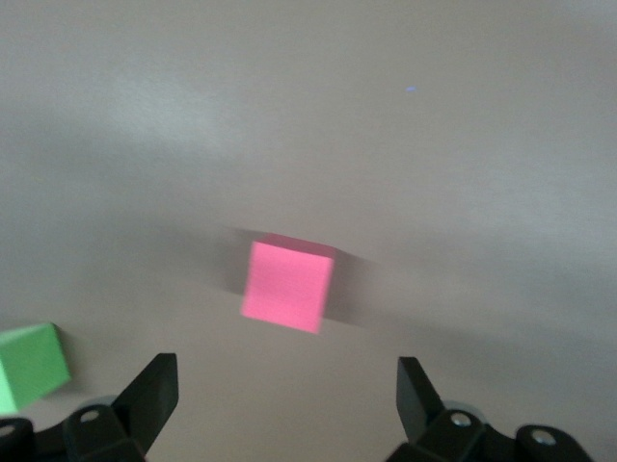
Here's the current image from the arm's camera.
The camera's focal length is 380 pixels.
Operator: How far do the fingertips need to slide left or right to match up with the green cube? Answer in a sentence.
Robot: It comes to 24.9 cm left.
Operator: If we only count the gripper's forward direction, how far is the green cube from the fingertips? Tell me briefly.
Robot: 17.5 cm or so.
